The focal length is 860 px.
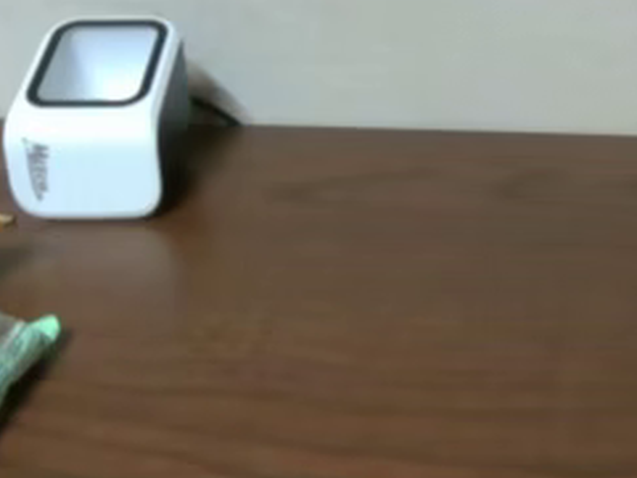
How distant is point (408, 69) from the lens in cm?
59.1

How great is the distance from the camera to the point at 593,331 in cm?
38.8

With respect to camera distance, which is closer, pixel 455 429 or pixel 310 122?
pixel 455 429

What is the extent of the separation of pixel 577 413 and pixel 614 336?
5.7cm

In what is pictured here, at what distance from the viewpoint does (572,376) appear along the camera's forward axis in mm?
363

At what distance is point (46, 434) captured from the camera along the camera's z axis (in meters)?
0.363

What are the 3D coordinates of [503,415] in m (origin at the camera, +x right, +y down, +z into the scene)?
(0.077, 0.073, 0.346)

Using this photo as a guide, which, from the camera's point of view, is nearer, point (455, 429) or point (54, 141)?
point (455, 429)

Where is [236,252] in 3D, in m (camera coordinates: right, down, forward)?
(-0.043, 0.007, 0.480)

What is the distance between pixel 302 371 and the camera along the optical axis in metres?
0.383

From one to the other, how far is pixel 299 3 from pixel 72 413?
32.5 centimetres

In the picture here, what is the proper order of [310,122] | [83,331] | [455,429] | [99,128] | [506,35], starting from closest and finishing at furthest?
[455,429] → [83,331] → [99,128] → [506,35] → [310,122]

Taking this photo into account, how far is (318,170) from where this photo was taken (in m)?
0.565

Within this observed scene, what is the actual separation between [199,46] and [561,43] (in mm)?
249

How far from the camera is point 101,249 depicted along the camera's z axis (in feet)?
1.622

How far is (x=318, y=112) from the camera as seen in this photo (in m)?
0.620

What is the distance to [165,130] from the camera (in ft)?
1.696

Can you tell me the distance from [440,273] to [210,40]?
0.265m

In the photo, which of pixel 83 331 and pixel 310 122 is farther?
pixel 310 122

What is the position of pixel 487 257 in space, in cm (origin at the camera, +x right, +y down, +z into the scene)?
(9.2, 1.0, 45.2)

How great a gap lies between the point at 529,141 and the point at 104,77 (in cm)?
27.7

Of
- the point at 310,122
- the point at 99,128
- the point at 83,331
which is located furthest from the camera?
the point at 310,122

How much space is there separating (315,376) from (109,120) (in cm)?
20.3
